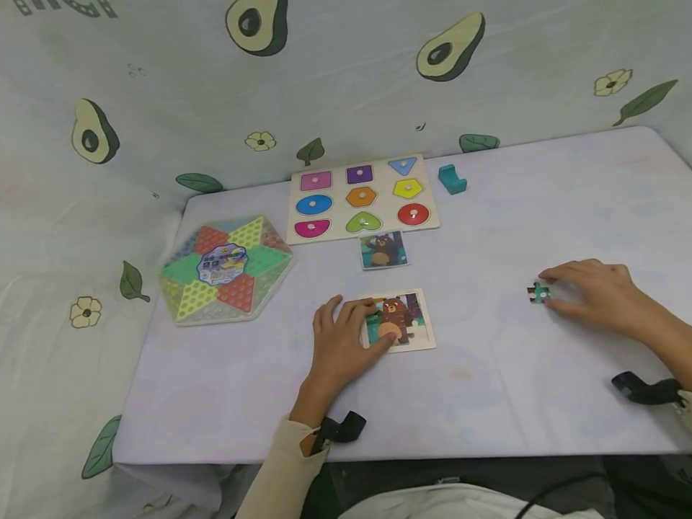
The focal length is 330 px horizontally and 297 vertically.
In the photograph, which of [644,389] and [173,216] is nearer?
[644,389]

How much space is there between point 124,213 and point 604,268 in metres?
0.78

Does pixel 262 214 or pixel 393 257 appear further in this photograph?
pixel 262 214

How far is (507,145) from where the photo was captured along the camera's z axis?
0.70 metres

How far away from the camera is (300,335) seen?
21.36 inches

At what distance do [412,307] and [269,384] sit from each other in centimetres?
26.2

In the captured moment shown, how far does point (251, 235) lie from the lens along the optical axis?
66.9cm

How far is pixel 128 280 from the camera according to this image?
582 millimetres

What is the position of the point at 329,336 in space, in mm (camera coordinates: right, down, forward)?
(-25, 128, 494)

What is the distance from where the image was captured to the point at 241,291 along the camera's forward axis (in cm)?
59.0

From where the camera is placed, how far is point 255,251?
64.4 cm

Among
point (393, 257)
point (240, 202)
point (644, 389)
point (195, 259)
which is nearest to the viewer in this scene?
point (644, 389)

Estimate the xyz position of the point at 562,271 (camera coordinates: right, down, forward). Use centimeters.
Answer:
(30.6, 1.9, 47.3)

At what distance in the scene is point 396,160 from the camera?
723mm

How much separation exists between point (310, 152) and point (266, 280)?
313 mm

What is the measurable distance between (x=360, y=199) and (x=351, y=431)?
45.8 centimetres

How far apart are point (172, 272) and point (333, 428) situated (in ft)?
1.49

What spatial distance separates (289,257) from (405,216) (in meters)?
0.24

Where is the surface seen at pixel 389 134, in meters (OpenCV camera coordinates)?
(0.087, -0.276, 0.659)

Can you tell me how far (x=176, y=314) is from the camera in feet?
1.95

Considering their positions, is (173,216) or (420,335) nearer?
(420,335)

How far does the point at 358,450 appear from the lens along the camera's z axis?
0.44m

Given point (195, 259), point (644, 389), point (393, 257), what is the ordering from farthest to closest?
point (195, 259), point (393, 257), point (644, 389)
